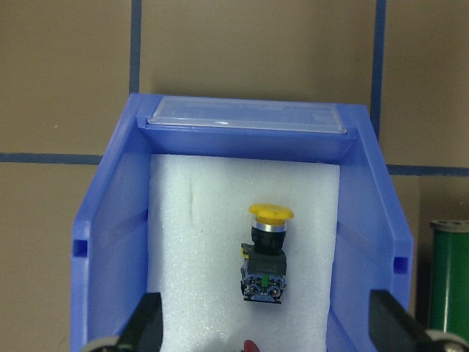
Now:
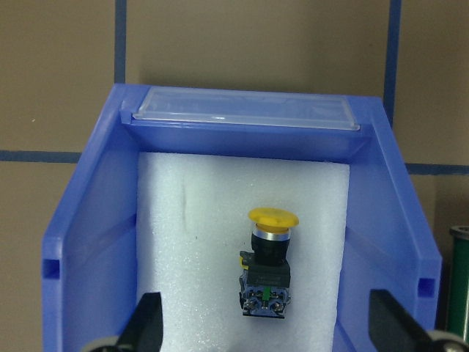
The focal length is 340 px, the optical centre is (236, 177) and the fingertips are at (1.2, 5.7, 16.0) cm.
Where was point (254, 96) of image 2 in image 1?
[254, 104]
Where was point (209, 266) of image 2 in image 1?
[213, 257]
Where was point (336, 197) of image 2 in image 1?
[328, 194]
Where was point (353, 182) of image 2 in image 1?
[343, 181]
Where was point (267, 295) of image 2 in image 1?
[266, 282]
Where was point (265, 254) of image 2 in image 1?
[263, 244]
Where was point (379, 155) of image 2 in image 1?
[364, 156]
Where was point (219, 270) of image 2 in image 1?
[222, 261]
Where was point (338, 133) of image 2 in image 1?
[328, 136]
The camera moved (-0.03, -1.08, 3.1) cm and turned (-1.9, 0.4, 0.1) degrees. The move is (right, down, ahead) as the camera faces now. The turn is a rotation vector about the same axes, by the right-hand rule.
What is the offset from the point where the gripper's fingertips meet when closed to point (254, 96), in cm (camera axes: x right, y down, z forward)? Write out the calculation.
Same point in image 1: (254, 104)
Lens distortion: small
Corrected for the turn = (254, 104) rotated by (1.9, -0.4, -0.1) degrees = (252, 92)
Parallax in y = 92 - 96 = -4 px, too small to triangulate
Depth ≈ 25.3 cm
Right of the camera = (x - centre x) × depth / focal length = (254 - 236) × 25.3 / 340 = 1.3 cm
Down from the camera = (y - centre y) × depth / focal length = (96 - 177) × 25.3 / 340 = -6.0 cm
From the fingertips = (right, down, depth) - fingertips = (1.3, -6.0, 25.3) - (1.2, 5.7, 16.0) = (0.1, -11.7, 9.3) cm
Would closing now pinch that exact spot? no
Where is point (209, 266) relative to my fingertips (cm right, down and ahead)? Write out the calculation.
Same point in image 1: (213, 257)
Lens distortion: small
Corrected for the turn = (213, 257) rotated by (1.9, -0.4, -0.1) degrees = (211, 245)
Parallax in y = 245 - 266 = -21 px
Pixels from centre = 245 - 177 = 68 px
Depth = (focal length × move down - pixels from centre × move ahead) / parallax = (340 × (-1.08) - 68 × 3.1) / (-21) = (-367.2 - 210.8) / (-21) = -578 / (-21) = 27.5 cm
Right of the camera = (x - centre x) × depth / focal length = (209 - 236) × 27.5 / 340 = -2.2 cm
Down from the camera = (y - centre y) × depth / focal length = (266 - 177) × 27.5 / 340 = 7.2 cm
From the fingertips = (right, down, depth) - fingertips = (-2.2, 7.2, 27.5) - (1.2, 5.7, 16.0) = (-3.4, 1.5, 11.5) cm
Would closing now pinch that exact spot? no
